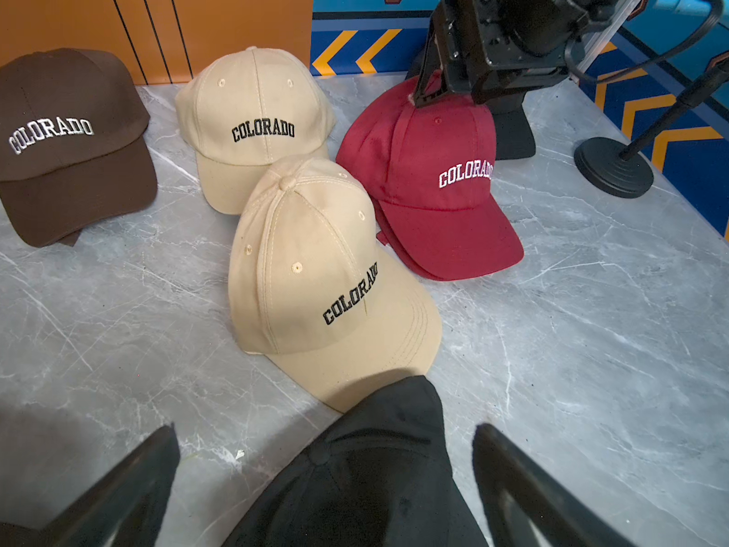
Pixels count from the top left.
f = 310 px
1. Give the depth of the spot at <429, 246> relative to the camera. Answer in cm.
That's 36.7 centimetres.
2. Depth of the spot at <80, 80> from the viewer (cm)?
Estimated at 29.9 centimetres.
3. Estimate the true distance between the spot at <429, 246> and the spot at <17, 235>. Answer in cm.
Around 46.3 centimetres.
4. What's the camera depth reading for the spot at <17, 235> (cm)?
Close to 29.4 centimetres.
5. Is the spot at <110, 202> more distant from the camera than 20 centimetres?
Yes
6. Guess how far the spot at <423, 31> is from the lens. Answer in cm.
I'd say 56.7 centimetres.
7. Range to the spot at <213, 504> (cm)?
Roughly 24.1 centimetres from the viewpoint.
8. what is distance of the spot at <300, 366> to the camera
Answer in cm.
29.7 centimetres.
